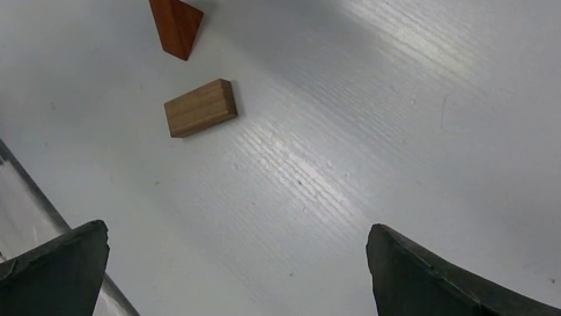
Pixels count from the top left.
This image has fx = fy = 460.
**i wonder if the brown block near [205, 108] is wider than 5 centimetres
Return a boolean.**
False

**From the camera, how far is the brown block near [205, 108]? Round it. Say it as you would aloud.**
Thirty-five centimetres.

